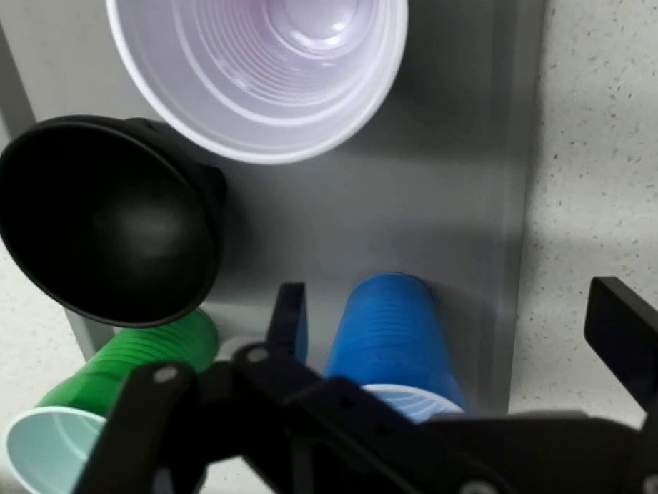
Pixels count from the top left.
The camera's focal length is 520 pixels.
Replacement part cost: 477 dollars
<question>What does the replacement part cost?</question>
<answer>The replacement part costs 477 dollars.</answer>
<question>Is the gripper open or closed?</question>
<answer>Open</answer>
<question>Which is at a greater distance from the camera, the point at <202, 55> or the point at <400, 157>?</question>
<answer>The point at <400, 157>, it's more distant.</answer>
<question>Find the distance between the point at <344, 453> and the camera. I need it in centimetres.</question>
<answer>The camera is 8.4 cm from the point at <344, 453>.</answer>
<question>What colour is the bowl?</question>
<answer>Black</answer>
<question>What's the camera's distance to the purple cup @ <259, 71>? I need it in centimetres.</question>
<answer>I'd estimate 23.2 cm.</answer>
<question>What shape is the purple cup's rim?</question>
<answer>Round</answer>
